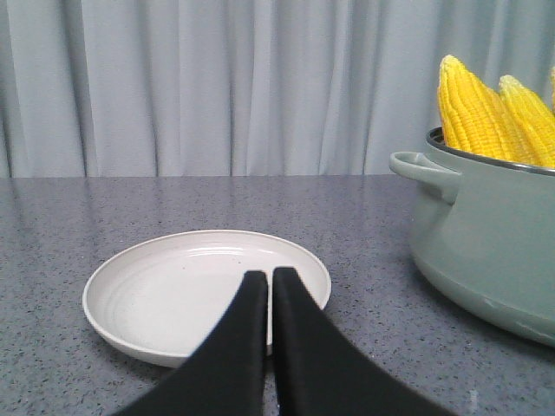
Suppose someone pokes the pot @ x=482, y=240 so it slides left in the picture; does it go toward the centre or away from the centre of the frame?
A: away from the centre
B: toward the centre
B
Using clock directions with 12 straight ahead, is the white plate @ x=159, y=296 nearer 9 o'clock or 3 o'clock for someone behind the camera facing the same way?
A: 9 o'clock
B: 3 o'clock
A
